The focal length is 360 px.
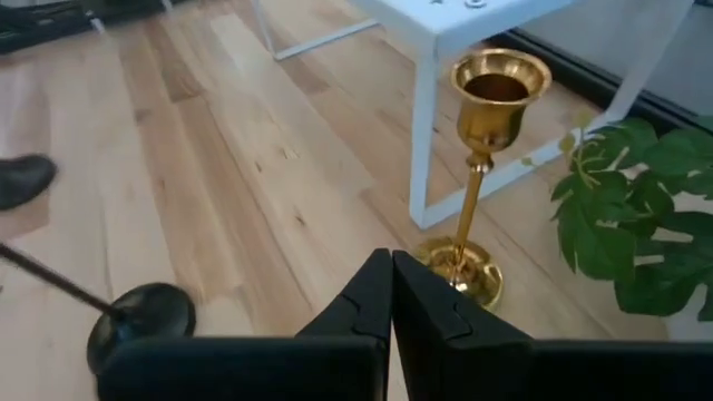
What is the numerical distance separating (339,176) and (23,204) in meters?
0.285

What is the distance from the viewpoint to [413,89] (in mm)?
374

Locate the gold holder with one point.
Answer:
[480, 167]

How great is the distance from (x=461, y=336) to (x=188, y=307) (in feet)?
0.779

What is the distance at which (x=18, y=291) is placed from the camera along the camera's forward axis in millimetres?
270

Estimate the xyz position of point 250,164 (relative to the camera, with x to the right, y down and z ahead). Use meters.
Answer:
(-0.098, -0.035, 0.330)

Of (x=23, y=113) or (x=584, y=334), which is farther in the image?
(x=23, y=113)

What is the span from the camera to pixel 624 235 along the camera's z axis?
0.163m

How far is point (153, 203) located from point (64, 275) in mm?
82

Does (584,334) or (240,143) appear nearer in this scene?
(584,334)

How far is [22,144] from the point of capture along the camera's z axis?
38.1 cm

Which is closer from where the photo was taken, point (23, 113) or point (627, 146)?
point (627, 146)

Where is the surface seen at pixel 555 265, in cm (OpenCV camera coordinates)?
(13.8, 4.4, 25.1)

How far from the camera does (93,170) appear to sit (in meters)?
0.344

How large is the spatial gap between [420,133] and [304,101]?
20.9cm

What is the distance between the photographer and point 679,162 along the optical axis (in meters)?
0.186

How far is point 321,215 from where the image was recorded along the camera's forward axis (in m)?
0.290

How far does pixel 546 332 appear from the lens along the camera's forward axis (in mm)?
226
